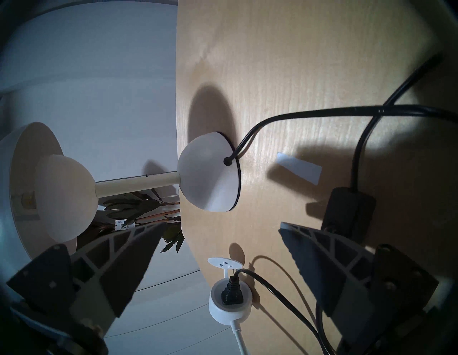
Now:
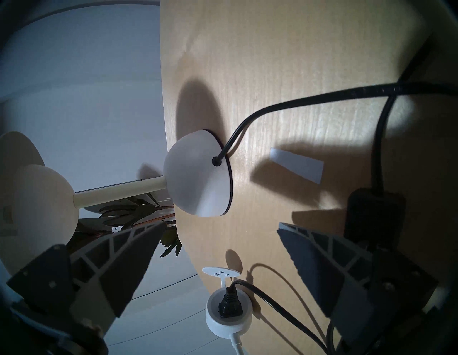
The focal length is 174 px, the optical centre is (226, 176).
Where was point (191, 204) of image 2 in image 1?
[201, 199]
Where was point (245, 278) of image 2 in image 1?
[247, 268]
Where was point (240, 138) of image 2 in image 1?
[250, 142]
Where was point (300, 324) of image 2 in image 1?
[296, 310]
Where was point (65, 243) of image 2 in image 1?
[83, 229]
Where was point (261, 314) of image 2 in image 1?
[260, 304]
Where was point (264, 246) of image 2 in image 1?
[266, 240]
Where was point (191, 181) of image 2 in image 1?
[204, 178]
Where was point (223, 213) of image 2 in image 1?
[230, 209]
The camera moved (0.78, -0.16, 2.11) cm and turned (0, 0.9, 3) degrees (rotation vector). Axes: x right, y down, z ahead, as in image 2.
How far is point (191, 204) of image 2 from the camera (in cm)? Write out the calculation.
In image 1: (201, 199)
Lens distortion: small
With the camera's turn undone = (201, 199) rotated by (0, -0.9, -3) degrees = (199, 200)
Disparity in x = 199 - 191 = 8 px, too small to triangulate
Depth by eye ≈ 20.4 cm
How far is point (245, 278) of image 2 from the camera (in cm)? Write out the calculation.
In image 1: (247, 268)
Lens distortion: too large to triangulate
Depth by eye ≈ 21.5 cm
